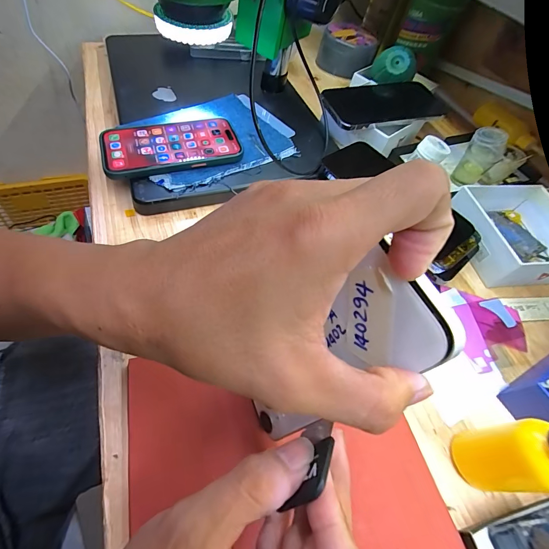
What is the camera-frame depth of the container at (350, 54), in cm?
55.9
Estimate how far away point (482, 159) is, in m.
0.382
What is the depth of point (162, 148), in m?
0.352
